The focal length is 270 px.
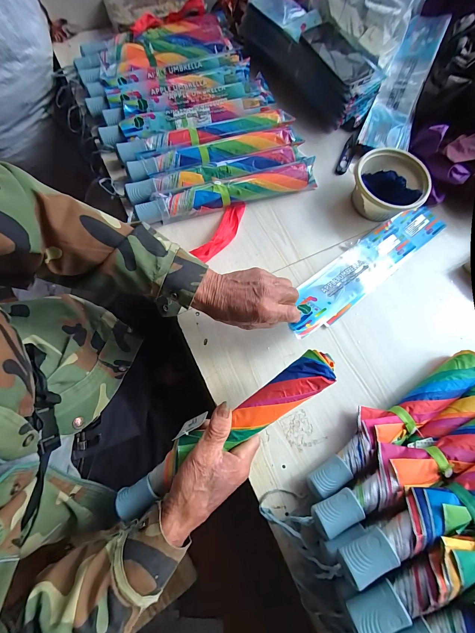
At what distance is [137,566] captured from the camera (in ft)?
0.921

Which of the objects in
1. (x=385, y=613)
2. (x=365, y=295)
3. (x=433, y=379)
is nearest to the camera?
(x=385, y=613)

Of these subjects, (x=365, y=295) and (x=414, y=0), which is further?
(x=414, y=0)

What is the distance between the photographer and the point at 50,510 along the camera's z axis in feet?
1.136

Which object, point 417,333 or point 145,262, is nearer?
point 145,262

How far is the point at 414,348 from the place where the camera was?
48.1 cm

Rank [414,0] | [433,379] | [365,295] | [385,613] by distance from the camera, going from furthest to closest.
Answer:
[414,0], [365,295], [433,379], [385,613]

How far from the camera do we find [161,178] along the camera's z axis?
0.492m

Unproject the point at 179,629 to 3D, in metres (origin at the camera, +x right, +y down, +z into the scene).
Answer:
(-0.202, 1.083, 0.925)

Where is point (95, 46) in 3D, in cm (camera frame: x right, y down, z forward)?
(-30.5, -58.0, 57.4)

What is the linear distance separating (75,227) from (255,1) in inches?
28.10

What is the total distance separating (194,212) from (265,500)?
491mm

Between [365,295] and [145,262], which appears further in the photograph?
[365,295]

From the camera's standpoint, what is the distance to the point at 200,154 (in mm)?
513

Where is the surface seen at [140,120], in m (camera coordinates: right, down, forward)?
(-0.187, -0.377, 0.516)

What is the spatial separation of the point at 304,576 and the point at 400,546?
0.147 meters

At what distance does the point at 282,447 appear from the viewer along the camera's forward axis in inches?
16.32

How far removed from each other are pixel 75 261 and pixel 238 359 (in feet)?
0.901

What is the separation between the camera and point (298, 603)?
0.915 m

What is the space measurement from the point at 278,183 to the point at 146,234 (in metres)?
0.296

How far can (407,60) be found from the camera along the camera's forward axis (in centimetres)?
60.0

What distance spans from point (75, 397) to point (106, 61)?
67.7 cm

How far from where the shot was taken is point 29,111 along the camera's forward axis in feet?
2.037
